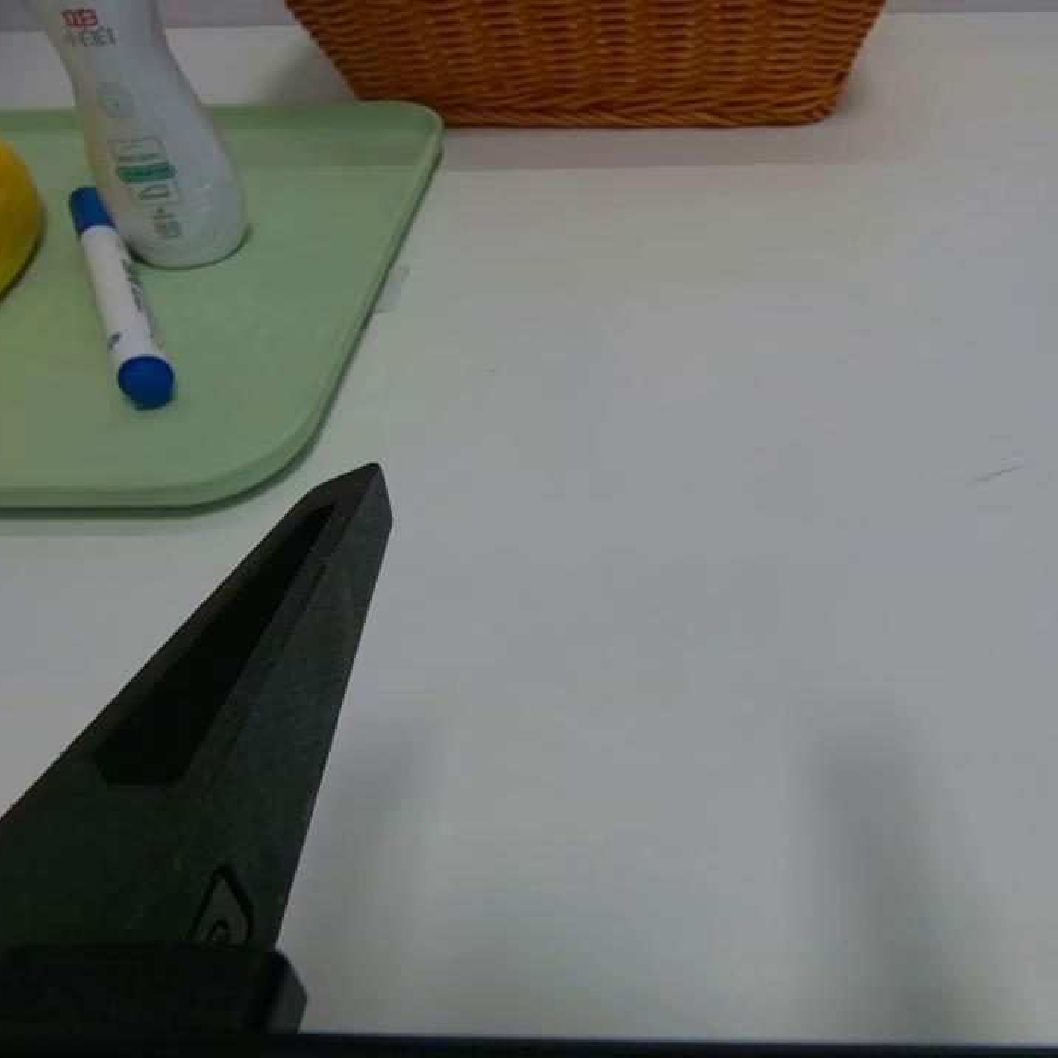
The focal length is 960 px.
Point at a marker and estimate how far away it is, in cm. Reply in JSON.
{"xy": [147, 379], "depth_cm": 28.9}
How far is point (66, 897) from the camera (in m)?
0.063
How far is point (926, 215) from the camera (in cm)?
38.0
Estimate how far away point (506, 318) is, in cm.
33.3
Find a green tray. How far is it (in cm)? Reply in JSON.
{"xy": [9, 431], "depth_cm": 29.1}
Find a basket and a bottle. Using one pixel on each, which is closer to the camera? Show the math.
Basket: at (500, 60), depth ≈ 42.0 cm
Bottle: at (166, 178), depth ≈ 33.5 cm
Comparison: 33.5 < 42.0
Closer to the camera: bottle
